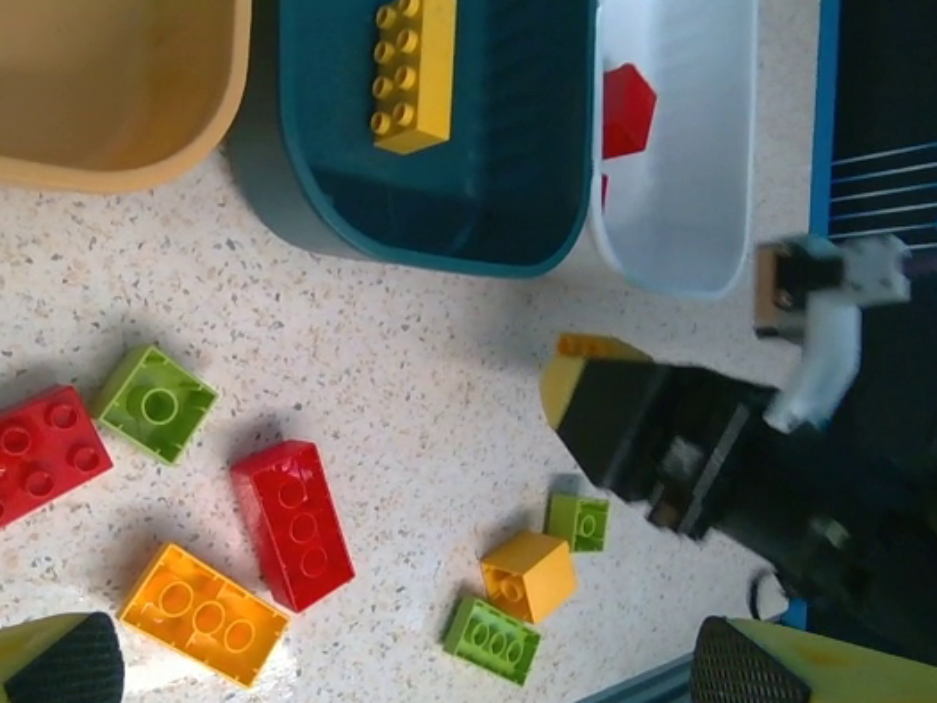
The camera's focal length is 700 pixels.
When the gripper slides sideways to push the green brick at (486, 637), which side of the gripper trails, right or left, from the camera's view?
left
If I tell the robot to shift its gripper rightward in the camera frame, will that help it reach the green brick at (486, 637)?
yes
